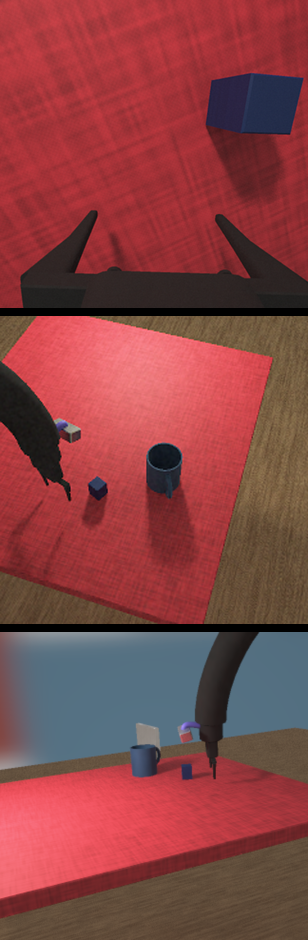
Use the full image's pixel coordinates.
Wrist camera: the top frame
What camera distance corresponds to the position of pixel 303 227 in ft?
0.586

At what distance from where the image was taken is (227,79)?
0.109 metres

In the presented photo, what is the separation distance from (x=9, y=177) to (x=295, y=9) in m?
0.199

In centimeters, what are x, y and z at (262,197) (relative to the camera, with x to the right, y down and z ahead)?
(8.3, 3.4, 16.0)

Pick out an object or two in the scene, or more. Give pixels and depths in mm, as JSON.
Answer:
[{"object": "block", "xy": [253, 103], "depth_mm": 96}]

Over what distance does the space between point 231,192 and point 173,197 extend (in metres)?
0.045

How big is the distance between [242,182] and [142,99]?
0.095 meters

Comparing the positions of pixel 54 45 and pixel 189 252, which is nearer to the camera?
pixel 54 45

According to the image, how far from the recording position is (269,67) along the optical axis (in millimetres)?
133

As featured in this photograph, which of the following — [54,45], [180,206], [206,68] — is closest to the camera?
[54,45]

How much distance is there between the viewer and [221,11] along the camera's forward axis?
11.7cm

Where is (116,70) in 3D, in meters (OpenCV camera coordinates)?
(-0.021, -0.047, 0.112)

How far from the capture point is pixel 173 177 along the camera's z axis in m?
0.137

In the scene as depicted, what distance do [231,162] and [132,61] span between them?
0.094 metres

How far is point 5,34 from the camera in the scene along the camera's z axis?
0.313 feet

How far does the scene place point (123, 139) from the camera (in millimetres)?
123

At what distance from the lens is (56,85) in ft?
0.350
